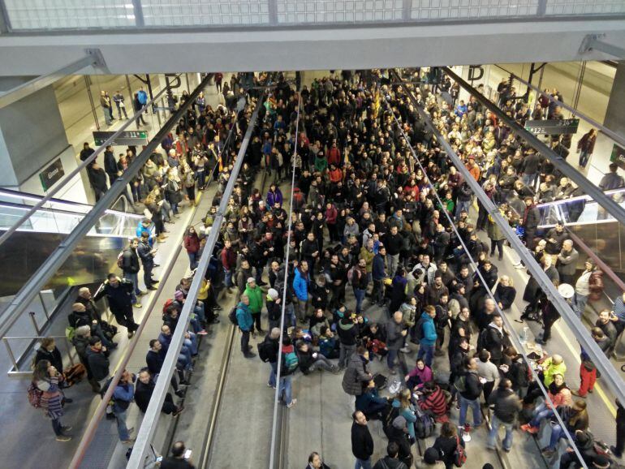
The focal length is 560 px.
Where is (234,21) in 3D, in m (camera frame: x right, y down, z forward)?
(-0.87, -2.39, 6.28)

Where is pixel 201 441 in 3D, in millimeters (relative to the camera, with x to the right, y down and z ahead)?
(-1752, 3279, 8844)

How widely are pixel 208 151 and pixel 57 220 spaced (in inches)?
291

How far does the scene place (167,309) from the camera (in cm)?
911

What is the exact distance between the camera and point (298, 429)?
9156 mm

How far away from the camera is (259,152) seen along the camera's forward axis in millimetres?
16844

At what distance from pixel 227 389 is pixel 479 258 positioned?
216 inches

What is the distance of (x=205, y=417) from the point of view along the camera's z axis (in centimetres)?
930

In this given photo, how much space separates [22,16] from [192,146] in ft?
41.0

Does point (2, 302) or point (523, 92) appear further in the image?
point (523, 92)

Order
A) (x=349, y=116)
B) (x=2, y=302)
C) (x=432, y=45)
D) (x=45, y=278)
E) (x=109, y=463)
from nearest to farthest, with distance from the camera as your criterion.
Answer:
1. (x=45, y=278)
2. (x=432, y=45)
3. (x=109, y=463)
4. (x=2, y=302)
5. (x=349, y=116)

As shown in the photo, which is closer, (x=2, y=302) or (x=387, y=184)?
(x=2, y=302)

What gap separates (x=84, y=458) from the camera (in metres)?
8.24

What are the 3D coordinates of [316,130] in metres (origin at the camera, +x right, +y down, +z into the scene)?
(0.14, -3.32, 17.80)

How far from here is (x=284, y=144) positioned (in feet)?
57.0

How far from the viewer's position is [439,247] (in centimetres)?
1204

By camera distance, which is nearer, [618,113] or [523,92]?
[618,113]

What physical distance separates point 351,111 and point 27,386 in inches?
579

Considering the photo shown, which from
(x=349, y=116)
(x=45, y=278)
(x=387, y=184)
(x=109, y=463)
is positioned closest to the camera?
(x=45, y=278)

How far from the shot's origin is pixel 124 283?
1005cm

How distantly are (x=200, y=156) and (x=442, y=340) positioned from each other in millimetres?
9437

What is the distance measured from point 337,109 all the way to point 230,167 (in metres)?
6.90

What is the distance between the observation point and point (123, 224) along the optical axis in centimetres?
1267
